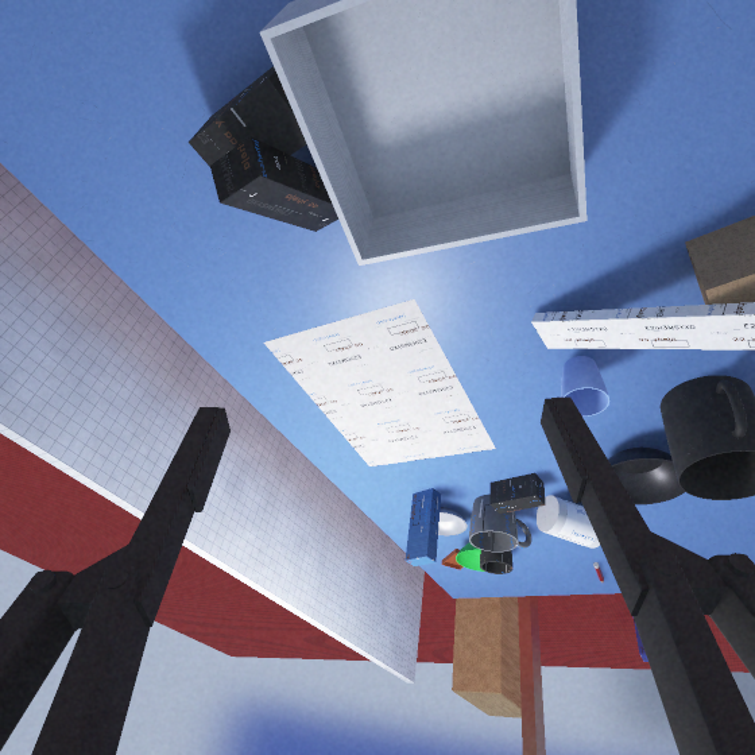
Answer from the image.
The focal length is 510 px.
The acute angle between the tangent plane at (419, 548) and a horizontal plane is 90°.
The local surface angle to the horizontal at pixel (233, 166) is 47°.
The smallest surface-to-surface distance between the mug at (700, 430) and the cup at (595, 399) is 8.7 cm.
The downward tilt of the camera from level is 41°.
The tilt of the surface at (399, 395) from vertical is 90°.
